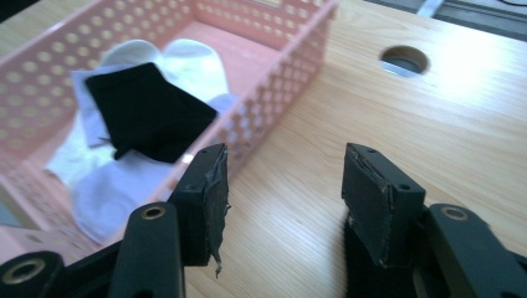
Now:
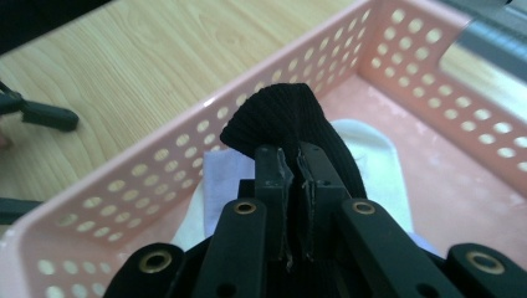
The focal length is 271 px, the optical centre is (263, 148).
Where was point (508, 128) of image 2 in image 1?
[269, 14]
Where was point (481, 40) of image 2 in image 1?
out of view
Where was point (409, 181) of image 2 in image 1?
[229, 70]
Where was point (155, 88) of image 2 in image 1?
hidden
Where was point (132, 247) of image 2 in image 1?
[36, 158]
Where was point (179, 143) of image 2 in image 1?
[43, 59]
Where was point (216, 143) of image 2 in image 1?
[80, 66]
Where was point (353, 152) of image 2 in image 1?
[189, 61]
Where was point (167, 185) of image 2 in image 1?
[48, 99]
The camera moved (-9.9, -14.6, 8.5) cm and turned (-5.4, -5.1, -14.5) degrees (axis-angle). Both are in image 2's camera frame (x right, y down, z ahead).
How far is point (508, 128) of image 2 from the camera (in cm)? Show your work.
Match in image 1: (269, 14)
Lens distortion: small
With the camera's turn undone = (269, 14) rotated by (5.4, 5.1, 14.5) degrees = (333, -12)
Parallax in x = 333 − 508 = -175 px
Pixels from centre = 333 − 263 = 70 px
Depth = (focal length × move right − pixels from centre × move ahead) ÷ parallax = (271 × (-9.9) − 70 × 8.5) ÷ (-175) = (-2682.9 − 595) ÷ (-175) = -3277.9 ÷ (-175) = 18.7 cm
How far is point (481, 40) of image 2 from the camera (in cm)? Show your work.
Match in image 1: out of view, so can't triangulate
Depth by eye ≈ 17.1 cm
